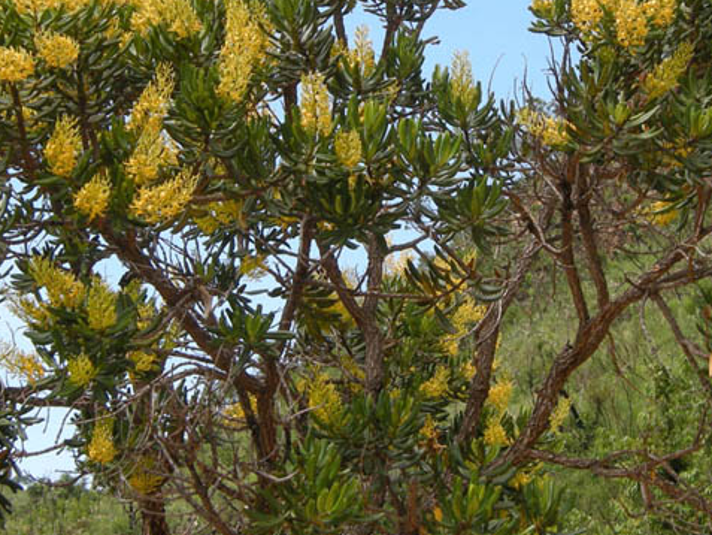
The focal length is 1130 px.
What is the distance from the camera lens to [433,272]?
14.9ft

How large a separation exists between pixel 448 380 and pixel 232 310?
133 cm

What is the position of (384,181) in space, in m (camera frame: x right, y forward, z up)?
(0.10, 3.97, 0.30)

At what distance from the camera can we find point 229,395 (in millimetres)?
4838

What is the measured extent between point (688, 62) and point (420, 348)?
5.70ft

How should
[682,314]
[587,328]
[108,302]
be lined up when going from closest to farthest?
[108,302] < [587,328] < [682,314]

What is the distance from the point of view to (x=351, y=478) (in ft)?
12.7

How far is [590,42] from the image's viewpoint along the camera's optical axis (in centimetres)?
403

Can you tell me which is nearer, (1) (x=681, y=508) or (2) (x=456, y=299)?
(2) (x=456, y=299)

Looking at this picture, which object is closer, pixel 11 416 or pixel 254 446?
pixel 11 416

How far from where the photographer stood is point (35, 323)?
154 inches

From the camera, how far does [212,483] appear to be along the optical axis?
4592mm

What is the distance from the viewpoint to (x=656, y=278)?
4.39m

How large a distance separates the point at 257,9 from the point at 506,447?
88.1 inches

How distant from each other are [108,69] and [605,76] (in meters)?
1.74

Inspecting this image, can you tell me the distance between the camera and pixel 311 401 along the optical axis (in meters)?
4.28

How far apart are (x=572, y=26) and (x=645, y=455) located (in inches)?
68.1

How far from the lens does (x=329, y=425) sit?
4.11m

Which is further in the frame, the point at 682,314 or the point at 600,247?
the point at 682,314

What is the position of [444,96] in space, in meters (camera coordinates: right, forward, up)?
(0.33, 4.22, 0.64)

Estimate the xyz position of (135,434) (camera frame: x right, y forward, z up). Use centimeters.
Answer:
(-81, 429, -61)

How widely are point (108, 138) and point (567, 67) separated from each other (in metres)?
1.65

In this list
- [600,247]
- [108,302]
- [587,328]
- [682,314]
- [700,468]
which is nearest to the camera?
[108,302]
